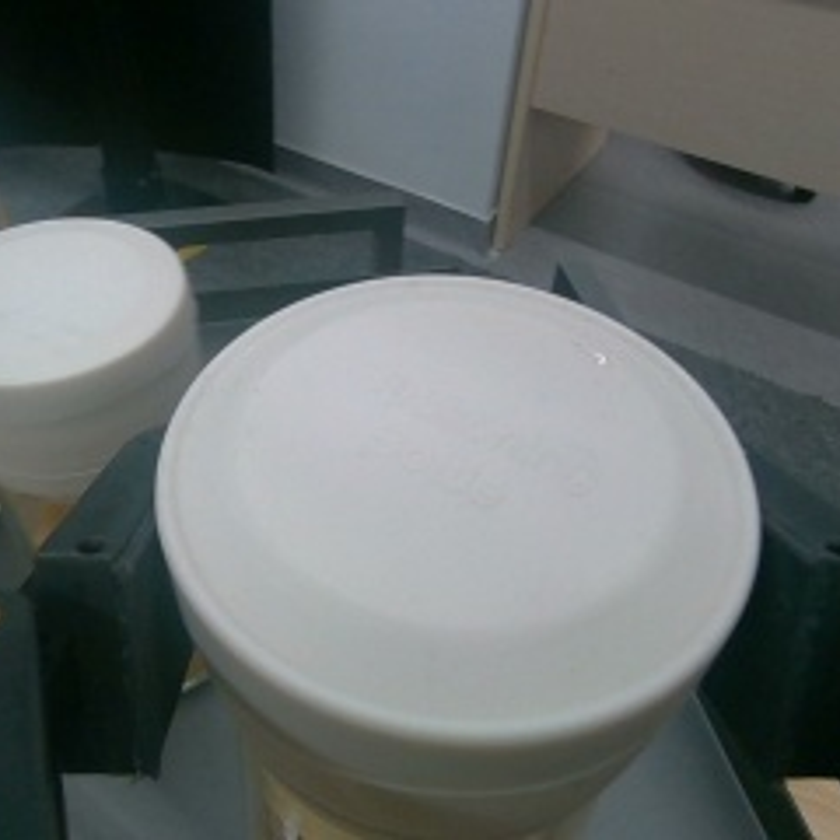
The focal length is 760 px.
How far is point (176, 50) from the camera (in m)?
1.492
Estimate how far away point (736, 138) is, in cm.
124.8
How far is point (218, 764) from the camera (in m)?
0.254
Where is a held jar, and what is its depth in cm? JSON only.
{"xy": [460, 509], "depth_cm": 7.2}
